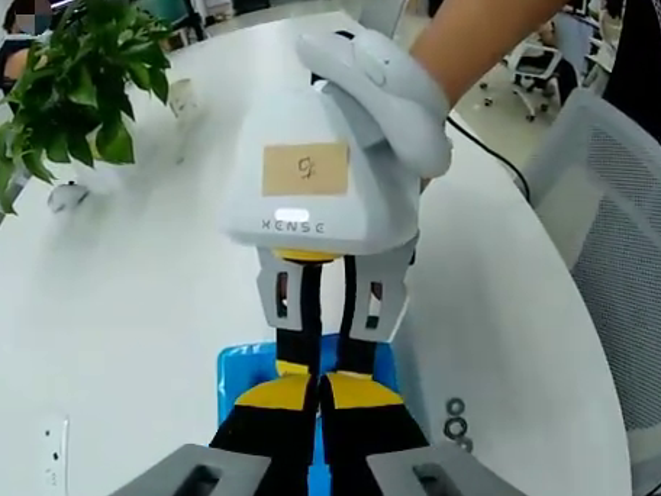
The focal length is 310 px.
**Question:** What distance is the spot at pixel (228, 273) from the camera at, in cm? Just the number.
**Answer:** 31.4

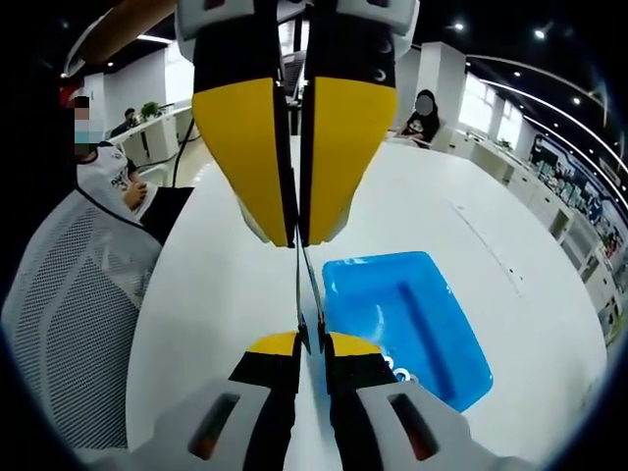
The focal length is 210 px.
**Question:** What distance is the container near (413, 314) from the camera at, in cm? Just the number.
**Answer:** 20.5

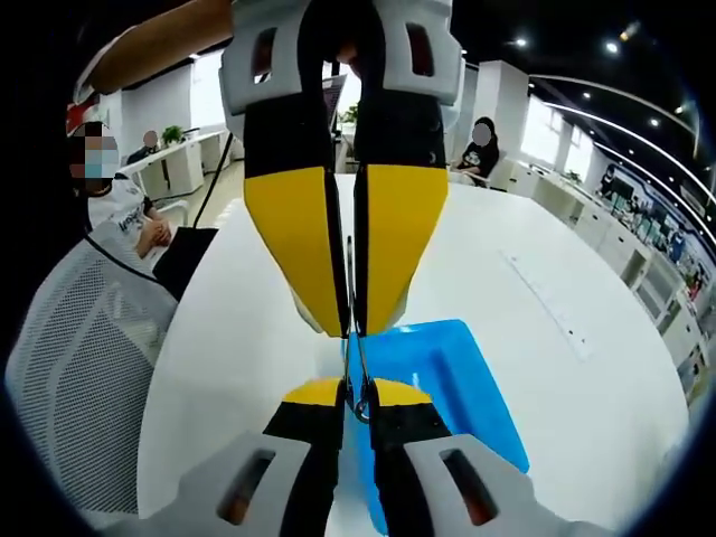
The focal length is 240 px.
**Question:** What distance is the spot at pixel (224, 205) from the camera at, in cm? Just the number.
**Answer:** 223.5

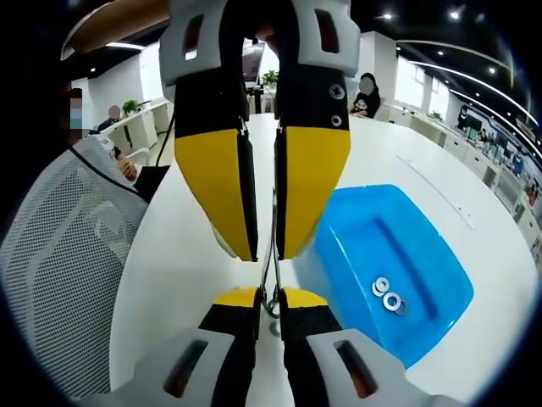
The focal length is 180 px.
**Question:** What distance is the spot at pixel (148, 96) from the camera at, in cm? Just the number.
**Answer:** 296.8

